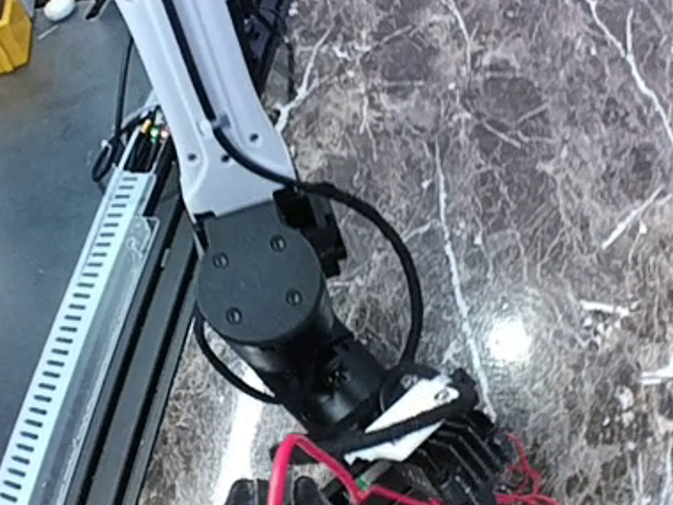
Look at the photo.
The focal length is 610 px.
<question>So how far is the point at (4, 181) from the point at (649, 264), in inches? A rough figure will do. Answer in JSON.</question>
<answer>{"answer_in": 25}</answer>
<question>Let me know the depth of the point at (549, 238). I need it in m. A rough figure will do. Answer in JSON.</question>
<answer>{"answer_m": 0.46}</answer>
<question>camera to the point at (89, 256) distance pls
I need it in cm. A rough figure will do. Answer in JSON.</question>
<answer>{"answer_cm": 52}</answer>
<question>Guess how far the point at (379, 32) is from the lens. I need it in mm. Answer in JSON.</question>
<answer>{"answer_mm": 633}</answer>
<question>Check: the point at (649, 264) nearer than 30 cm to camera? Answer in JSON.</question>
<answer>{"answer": false}</answer>
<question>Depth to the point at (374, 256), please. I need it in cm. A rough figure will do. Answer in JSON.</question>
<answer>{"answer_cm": 48}</answer>
